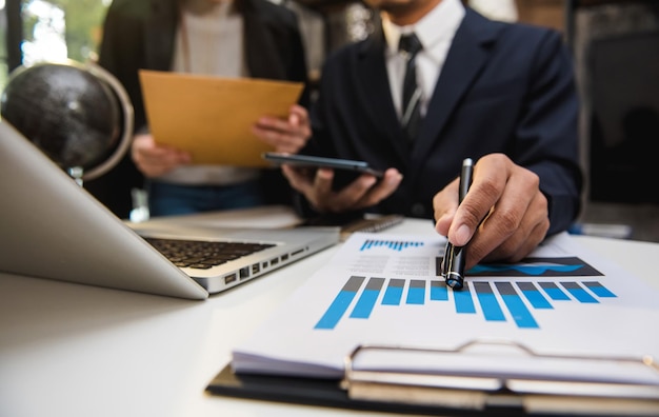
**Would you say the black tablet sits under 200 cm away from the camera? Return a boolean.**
True

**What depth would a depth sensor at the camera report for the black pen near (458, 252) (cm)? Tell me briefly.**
Roughly 57.7 cm from the viewpoint.

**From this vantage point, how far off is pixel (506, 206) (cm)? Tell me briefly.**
Close to 62.4 cm.

